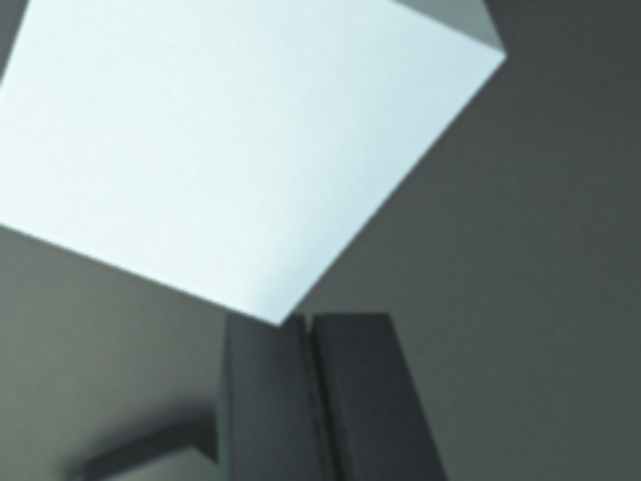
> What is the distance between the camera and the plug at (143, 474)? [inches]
6.6 in
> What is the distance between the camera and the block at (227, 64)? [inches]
2.8 in
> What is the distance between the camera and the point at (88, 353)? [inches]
6.0 in
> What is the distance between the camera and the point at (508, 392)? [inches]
6.6 in
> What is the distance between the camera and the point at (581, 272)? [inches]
5.8 in
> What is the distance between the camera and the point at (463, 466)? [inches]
7.2 in
